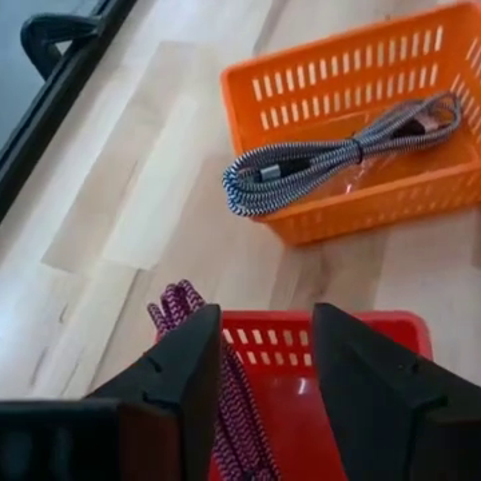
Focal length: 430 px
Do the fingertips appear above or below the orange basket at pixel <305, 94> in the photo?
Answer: below
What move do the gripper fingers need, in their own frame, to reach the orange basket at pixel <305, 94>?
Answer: 3.9 centimetres right, 5.1 centimetres up, 19.6 centimetres forward
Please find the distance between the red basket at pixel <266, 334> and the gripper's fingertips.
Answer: 8.9 centimetres
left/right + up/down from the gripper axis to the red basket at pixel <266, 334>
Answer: 0.8 centimetres right, 5.0 centimetres down
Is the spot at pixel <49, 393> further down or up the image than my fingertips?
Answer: down
